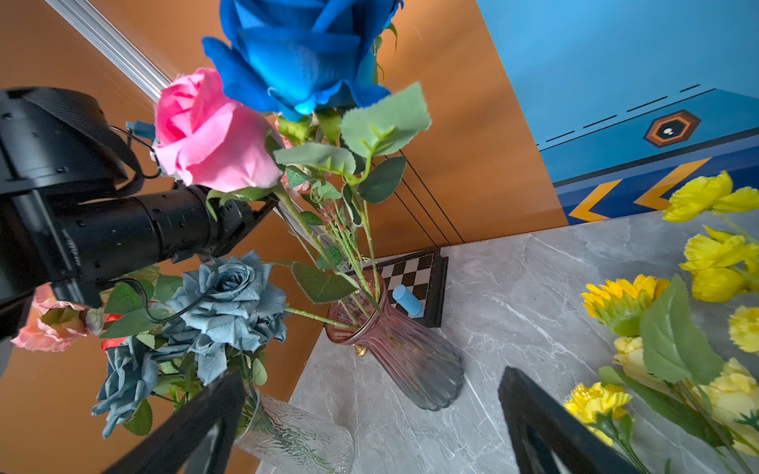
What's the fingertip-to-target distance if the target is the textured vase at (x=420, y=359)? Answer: 29.8 cm.
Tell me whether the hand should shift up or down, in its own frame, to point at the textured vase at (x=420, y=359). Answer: Down.
